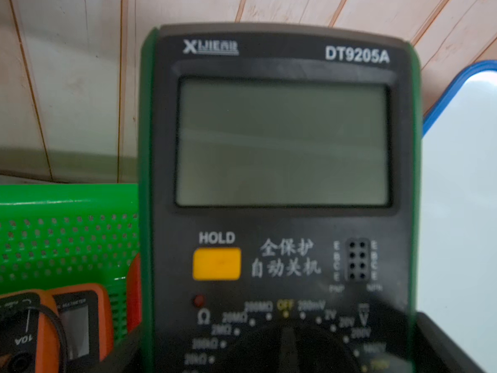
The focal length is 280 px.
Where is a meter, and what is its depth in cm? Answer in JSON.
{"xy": [278, 179], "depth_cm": 7.0}
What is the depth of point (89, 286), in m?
0.219
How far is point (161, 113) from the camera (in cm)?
6.7
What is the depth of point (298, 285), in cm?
6.9
